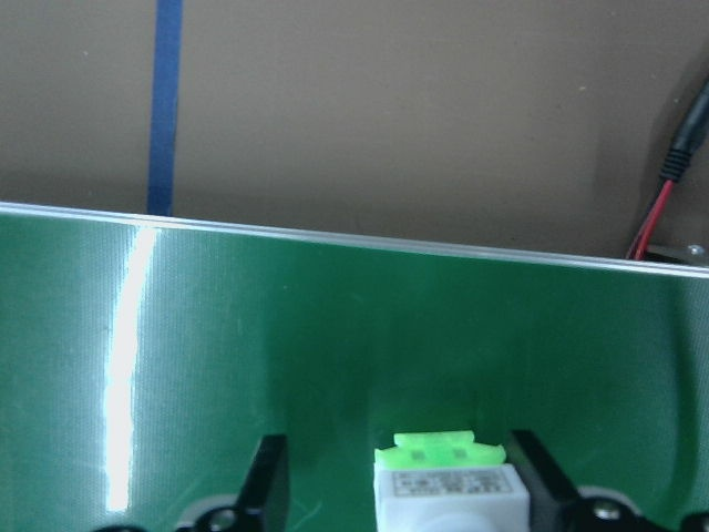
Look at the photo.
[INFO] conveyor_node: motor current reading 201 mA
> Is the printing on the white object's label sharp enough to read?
No, it's too blurry.
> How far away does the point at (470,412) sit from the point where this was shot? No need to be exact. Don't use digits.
Sixteen centimetres.
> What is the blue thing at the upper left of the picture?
It looks like a strip of blue tape on the brownish surface.
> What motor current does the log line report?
201 mA
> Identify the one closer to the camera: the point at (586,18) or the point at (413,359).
The point at (413,359).
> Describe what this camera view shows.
A green conveyor-like surface with a metal edge runs across the lower part of the view, with a plain brownish surface beyond it. Black gripper fingers reach in from the bottom, near a white object with a bright green top and a printed label. A strip of blue tape and a cable with red wires are visible on the brownish surface.
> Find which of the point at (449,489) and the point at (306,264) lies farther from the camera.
The point at (306,264).
